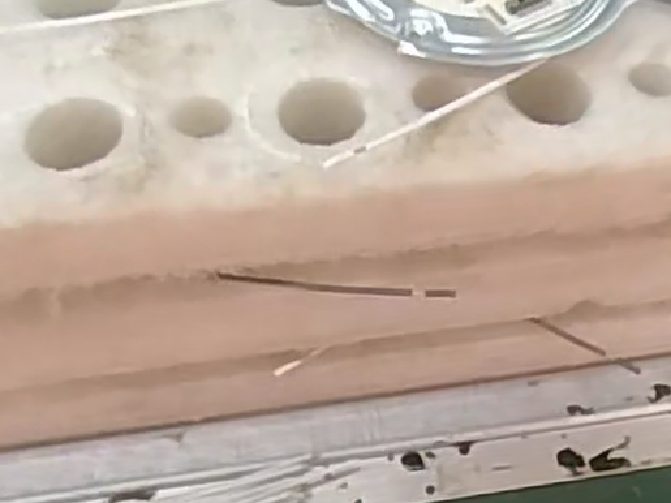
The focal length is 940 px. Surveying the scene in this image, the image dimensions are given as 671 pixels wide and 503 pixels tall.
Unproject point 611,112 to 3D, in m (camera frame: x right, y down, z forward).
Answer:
(0.083, -0.042, 0.274)

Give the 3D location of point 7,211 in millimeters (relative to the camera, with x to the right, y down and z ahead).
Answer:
(-83, -11, 254)

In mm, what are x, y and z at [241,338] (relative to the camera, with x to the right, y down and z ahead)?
(-30, 29, 322)

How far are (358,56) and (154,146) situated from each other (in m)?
0.07

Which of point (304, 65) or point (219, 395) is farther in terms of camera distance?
point (219, 395)

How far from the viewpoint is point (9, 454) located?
363 millimetres

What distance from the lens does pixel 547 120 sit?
27.4cm

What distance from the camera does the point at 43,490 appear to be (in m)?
0.35

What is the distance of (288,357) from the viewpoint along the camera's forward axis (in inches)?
13.18

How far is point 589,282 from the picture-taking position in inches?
12.55

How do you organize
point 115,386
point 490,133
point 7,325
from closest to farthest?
point 490,133 < point 7,325 < point 115,386

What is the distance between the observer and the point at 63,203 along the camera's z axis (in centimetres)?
25.5

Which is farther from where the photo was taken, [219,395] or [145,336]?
[219,395]

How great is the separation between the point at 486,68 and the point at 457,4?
1.01 inches

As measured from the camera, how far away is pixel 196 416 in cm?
35.4

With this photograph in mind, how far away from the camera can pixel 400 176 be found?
0.859ft

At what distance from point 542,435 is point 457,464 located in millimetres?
34

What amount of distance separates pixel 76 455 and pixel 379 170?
6.78 inches

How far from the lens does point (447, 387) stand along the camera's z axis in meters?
0.37

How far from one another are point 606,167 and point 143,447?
0.646 ft

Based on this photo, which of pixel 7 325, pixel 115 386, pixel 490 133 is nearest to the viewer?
pixel 490 133

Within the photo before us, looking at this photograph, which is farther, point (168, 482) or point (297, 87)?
point (168, 482)
